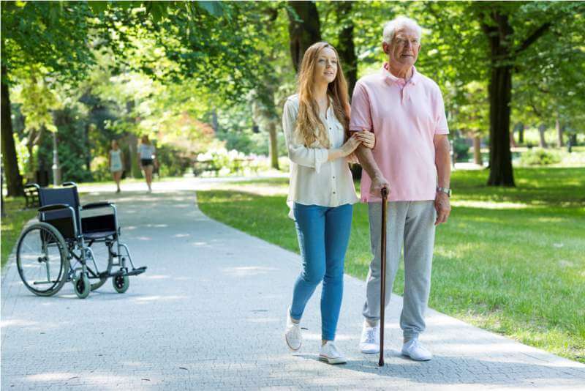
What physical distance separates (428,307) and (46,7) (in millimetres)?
7330

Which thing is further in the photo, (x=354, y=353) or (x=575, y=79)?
(x=575, y=79)

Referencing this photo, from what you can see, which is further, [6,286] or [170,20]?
[170,20]

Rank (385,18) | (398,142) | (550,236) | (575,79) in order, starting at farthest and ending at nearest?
(385,18) > (575,79) > (550,236) > (398,142)

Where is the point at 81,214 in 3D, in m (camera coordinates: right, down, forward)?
(-2.28, 0.20, 8.94)

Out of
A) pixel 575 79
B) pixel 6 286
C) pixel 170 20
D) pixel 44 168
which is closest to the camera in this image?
pixel 6 286

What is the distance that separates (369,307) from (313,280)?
50 centimetres

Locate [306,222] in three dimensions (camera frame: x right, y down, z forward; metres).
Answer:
(0.09, 0.17, 5.29)

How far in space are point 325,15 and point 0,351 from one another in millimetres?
21809

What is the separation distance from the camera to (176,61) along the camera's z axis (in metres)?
17.0

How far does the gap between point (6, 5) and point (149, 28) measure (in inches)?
129

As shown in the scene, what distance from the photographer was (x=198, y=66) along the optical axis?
18.8 m

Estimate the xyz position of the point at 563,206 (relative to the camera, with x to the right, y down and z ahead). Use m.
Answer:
(6.78, 0.28, 20.66)

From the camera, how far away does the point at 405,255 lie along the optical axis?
555 centimetres

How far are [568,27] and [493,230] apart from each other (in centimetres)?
861

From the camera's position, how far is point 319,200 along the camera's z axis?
5285 millimetres

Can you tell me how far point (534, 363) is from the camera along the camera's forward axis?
209 inches

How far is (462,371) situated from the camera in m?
5.16

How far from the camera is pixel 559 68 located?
21.0m

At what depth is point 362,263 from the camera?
10.1m

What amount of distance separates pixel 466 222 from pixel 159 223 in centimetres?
584

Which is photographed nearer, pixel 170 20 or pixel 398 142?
pixel 398 142

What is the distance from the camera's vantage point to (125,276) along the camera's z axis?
8.47m
